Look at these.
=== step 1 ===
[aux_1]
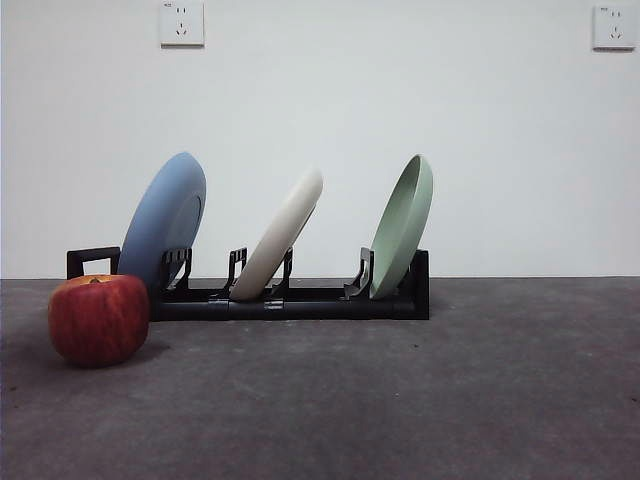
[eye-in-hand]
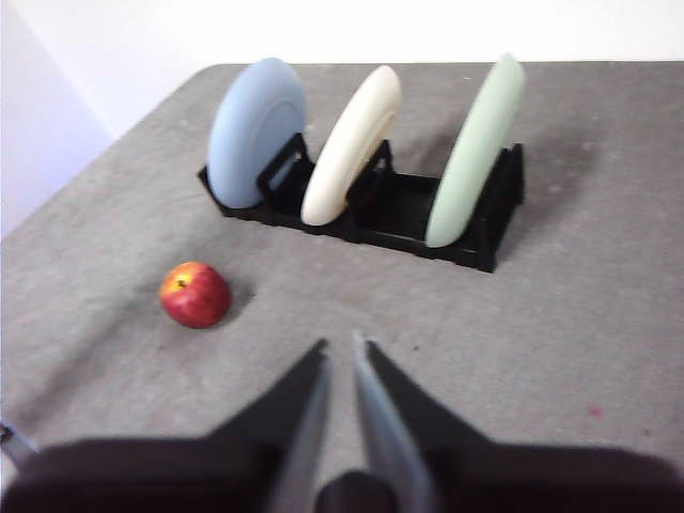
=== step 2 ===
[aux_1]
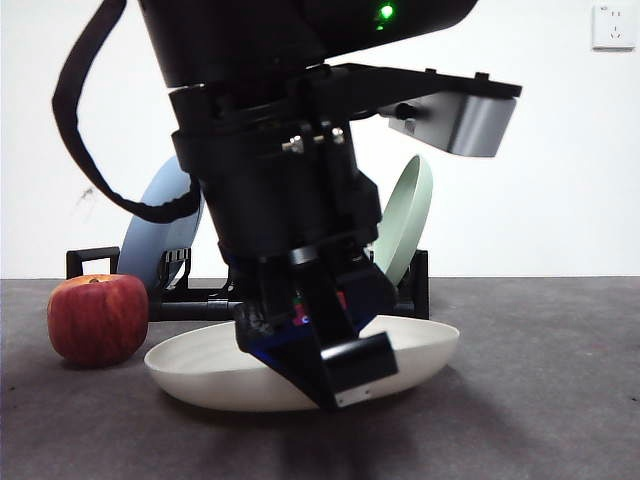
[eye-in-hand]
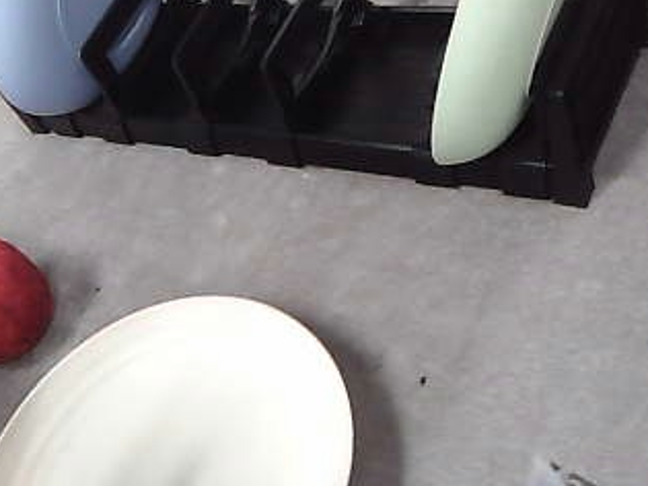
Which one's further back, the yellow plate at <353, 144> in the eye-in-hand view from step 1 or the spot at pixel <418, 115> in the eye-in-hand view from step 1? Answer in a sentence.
The spot at pixel <418, 115> in the eye-in-hand view from step 1 is further.
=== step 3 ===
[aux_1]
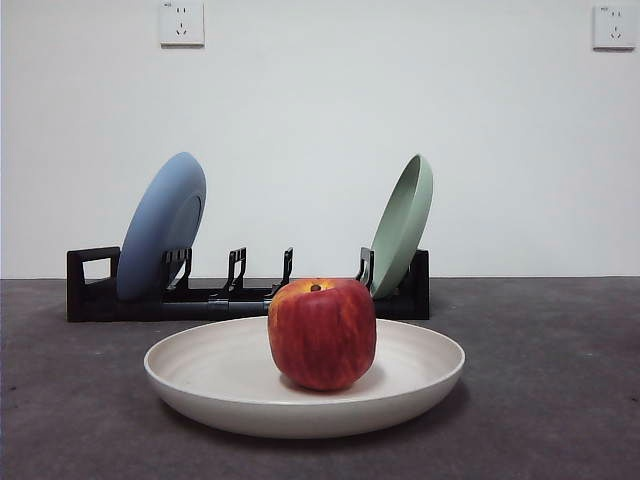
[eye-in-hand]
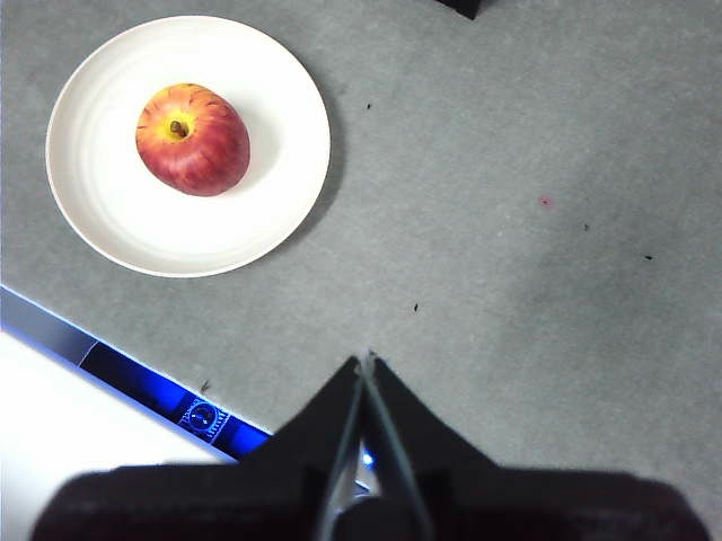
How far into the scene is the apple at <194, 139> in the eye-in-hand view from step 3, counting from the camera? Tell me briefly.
Roughly 12.7 in from the viewpoint.
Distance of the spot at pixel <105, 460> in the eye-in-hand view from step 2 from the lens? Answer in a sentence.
It's 18.4 in away.
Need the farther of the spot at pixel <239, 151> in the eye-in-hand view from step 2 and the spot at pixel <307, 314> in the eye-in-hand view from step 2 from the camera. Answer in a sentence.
The more distant is the spot at pixel <239, 151> in the eye-in-hand view from step 2.
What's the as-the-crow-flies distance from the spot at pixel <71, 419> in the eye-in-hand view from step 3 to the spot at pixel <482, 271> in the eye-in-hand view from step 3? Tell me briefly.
Roughly 12.2 in.
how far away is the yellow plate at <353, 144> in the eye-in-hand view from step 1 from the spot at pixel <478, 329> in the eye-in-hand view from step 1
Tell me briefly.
Somewhere around 8.5 in.
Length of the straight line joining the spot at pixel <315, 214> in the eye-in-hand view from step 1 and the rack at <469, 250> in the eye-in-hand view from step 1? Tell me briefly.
About 6.5 in apart.
